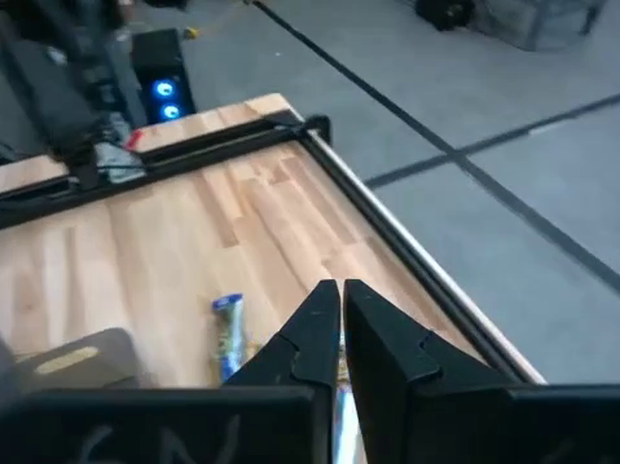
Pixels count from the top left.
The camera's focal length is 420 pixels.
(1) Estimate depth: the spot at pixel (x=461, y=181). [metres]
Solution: 2.01 metres
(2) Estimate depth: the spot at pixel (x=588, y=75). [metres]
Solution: 2.71 metres
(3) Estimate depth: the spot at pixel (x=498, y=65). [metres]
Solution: 2.86 metres
